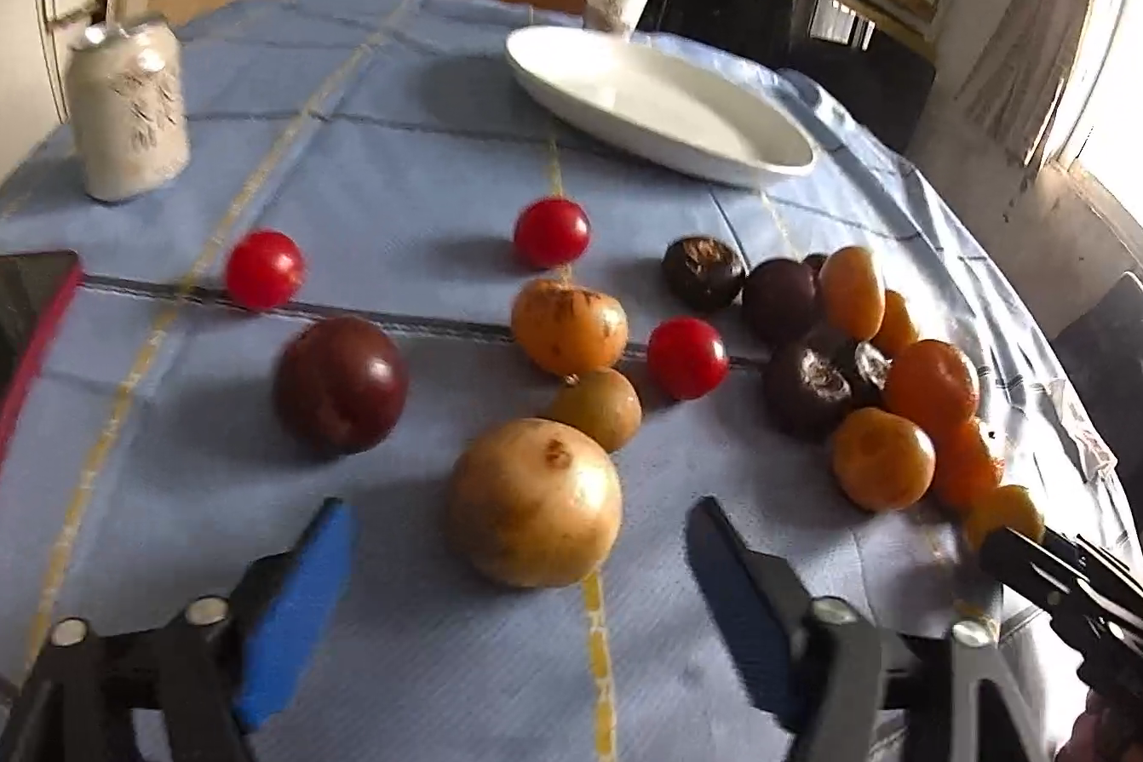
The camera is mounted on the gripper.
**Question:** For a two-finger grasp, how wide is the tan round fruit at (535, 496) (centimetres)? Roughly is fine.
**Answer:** I'd put it at 4 cm.

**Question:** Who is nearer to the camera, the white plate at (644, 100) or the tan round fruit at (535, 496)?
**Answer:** I'd say the tan round fruit.

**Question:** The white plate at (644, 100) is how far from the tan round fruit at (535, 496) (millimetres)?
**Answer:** Approximately 393 mm.

